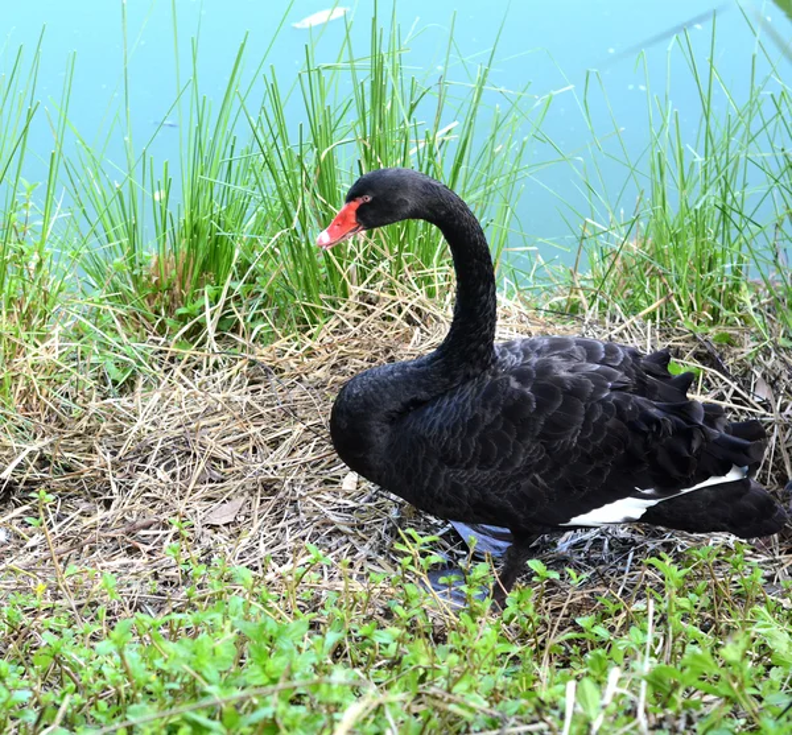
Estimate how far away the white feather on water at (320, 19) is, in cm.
522.3
